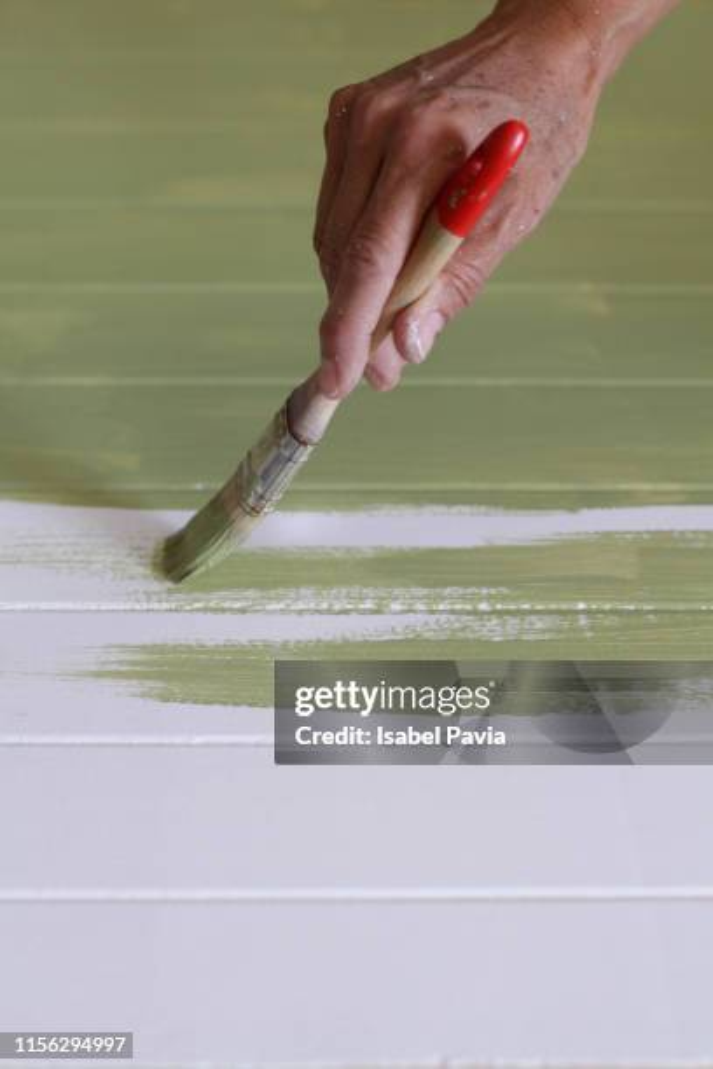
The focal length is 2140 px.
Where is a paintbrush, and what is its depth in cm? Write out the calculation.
Location: (310, 400)
Edge pixels: (177, 582), (523, 124)
Apparent size = √((523 − 177)² + (582 − 124)²) = 574 px
Real size ≈ 19.8 cm
Depth = focal length × real size ÷ apparent size = 2140 × 19.8 ÷ 574 = 73.8 cm
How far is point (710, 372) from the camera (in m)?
0.89
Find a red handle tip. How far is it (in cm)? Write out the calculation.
Location: (481, 179)
Edge pixels: (446, 229), (519, 123)
Apparent size = √((519 − 446)² + (229 − 123)²) = 129 px
Real size ≈ 3.9 cm
Depth = focal length × real size ÷ apparent size = 2140 × 3.9 ÷ 129 = 64.7 cm
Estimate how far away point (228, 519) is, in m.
0.78
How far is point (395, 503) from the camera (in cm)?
83.0
